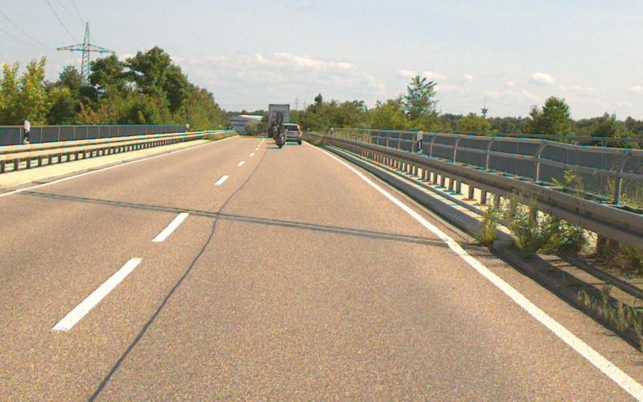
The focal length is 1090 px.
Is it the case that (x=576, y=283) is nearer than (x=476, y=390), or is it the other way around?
(x=476, y=390)

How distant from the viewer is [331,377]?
6996 mm

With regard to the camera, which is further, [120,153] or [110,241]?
[120,153]

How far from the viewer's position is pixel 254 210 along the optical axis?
19.2 metres

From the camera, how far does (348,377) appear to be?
697cm

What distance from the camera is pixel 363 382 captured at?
6896 mm

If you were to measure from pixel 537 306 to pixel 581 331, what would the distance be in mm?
1316

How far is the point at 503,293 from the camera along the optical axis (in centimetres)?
1046

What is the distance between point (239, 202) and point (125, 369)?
46.2 ft

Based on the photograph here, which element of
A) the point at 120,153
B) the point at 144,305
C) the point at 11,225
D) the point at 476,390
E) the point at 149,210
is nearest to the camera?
the point at 476,390

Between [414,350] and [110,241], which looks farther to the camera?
[110,241]

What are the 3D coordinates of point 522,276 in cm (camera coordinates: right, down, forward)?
(213, 76, 1165)

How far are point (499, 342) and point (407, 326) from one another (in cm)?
91

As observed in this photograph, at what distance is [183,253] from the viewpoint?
13.2m

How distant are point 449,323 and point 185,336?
222cm

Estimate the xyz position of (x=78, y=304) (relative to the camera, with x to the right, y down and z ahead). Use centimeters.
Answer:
(-211, 85, 955)

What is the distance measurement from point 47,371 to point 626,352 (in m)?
3.99

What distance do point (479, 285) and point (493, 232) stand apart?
2.94 metres

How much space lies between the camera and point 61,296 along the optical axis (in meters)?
9.92

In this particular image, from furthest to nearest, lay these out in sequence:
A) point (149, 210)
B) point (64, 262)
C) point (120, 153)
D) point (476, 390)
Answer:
point (120, 153) > point (149, 210) > point (64, 262) > point (476, 390)

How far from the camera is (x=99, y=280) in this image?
10945 mm

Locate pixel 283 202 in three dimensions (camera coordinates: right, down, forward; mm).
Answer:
(-750, 25, 21350)

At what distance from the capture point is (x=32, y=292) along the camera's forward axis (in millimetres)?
10227
